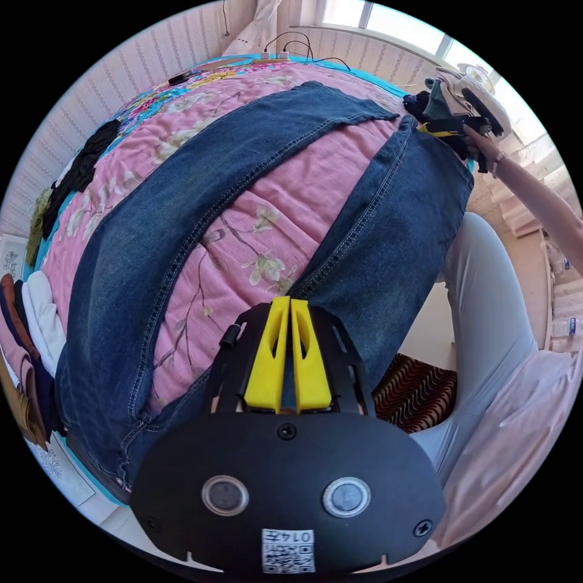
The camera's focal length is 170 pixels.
1. Find the depth of the point at column 419, row 394. Measure in centimetres.
27.3 cm
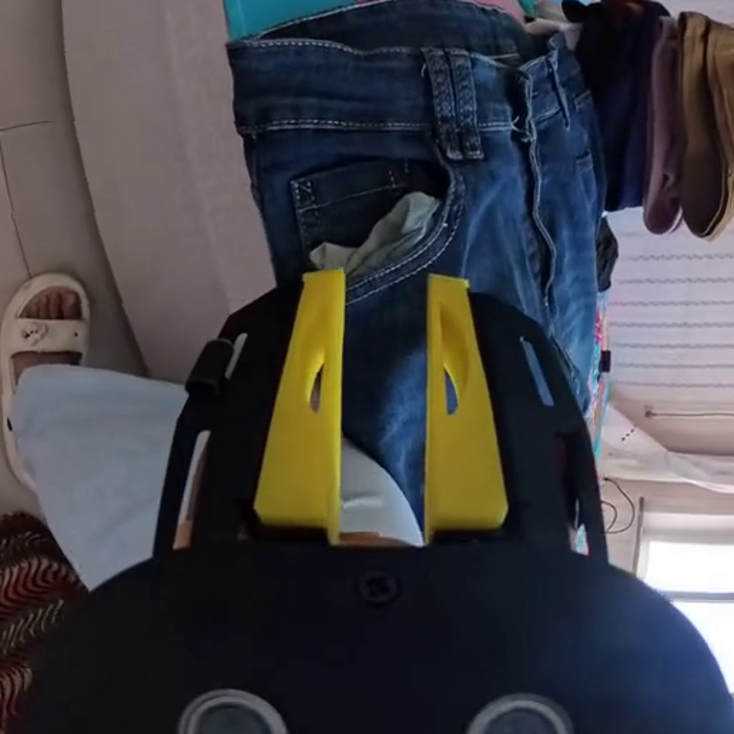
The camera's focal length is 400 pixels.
2. Find the depth of the point at column 195, row 197. Measure in centimetres.
22.9 cm
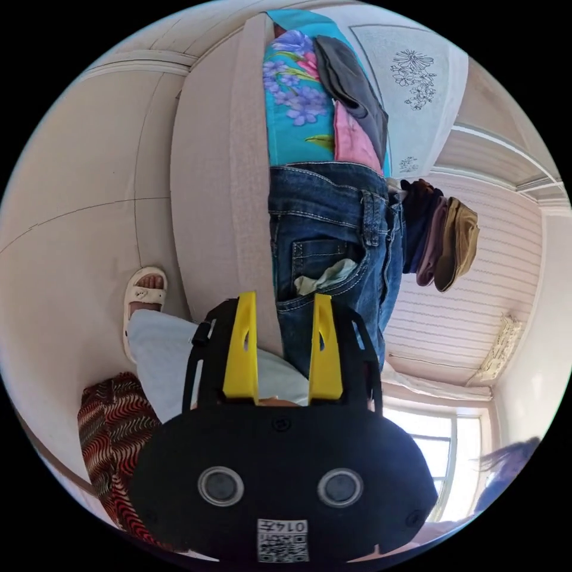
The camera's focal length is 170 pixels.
3. Find the depth of the point at column 416, row 164. Measure in centimetres.
91.5 cm
